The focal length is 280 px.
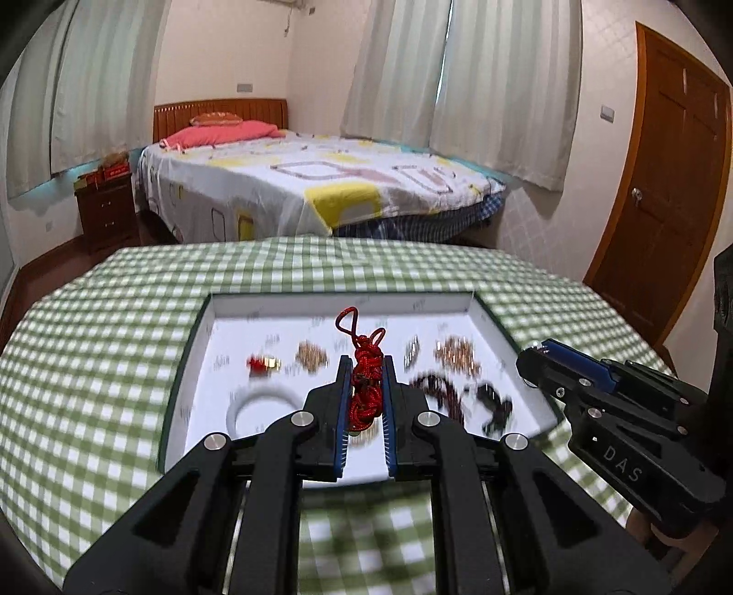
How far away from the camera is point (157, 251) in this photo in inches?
17.64

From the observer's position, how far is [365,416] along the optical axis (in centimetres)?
10.6

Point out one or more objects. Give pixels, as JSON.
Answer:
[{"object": "red knotted cord charm", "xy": [364, 389]}, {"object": "tray", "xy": [338, 302]}, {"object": "green checked cloth", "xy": [92, 366]}, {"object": "wooden nightstand", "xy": [107, 210]}, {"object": "wooden door", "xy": [664, 182]}, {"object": "dark red bead bracelet", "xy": [435, 384]}]

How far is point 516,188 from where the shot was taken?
56.81 inches

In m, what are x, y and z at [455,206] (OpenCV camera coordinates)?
(0.354, -0.354, 1.050)

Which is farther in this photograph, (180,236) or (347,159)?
(180,236)

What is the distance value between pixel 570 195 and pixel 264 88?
2.703 metres

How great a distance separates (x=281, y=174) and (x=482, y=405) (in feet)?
2.164

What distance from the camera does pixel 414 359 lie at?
286mm

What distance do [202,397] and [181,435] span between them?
0.047m

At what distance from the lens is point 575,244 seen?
52.59 inches

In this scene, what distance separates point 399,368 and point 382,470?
110 mm

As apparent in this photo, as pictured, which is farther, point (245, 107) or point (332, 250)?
point (245, 107)

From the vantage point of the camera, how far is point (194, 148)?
1.382 m

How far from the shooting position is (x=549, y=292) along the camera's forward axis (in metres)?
0.466

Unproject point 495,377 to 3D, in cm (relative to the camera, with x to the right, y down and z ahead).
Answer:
(14.0, 8.9, 27.4)

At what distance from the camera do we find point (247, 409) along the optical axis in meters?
0.210

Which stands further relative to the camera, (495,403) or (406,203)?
(406,203)
